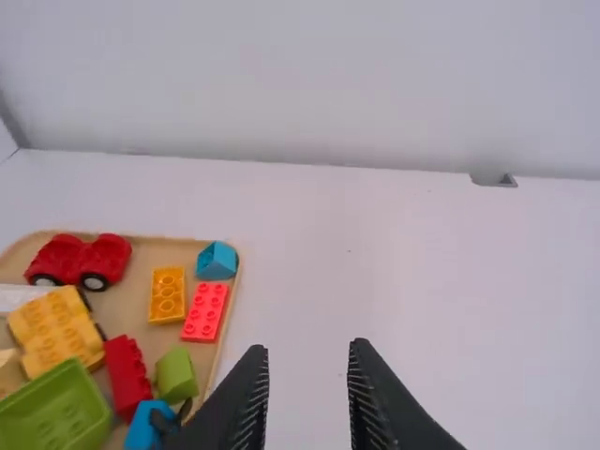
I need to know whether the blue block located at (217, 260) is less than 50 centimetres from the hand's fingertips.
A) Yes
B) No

A

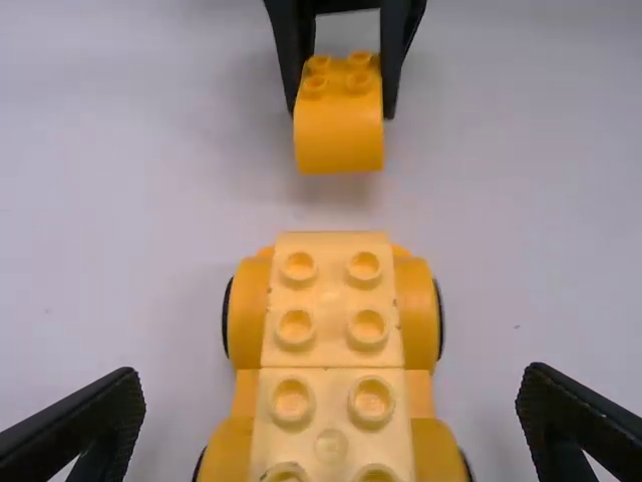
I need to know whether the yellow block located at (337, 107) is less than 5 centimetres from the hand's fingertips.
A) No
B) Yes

A

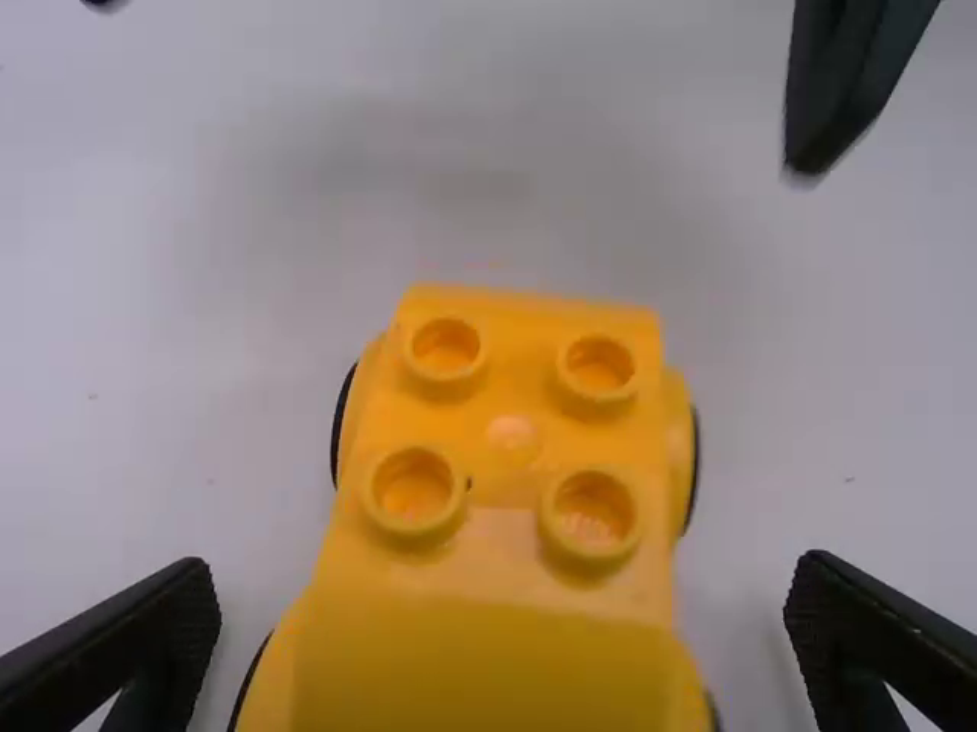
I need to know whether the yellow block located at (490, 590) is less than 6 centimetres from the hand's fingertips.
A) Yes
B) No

A

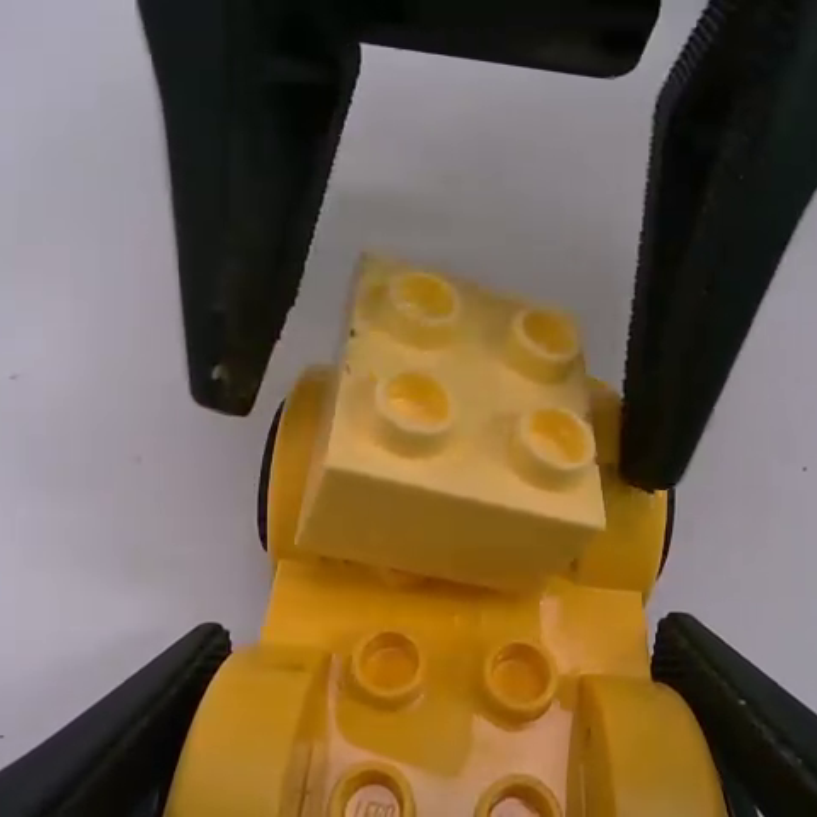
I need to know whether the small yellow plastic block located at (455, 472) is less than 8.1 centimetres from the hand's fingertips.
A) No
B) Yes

B

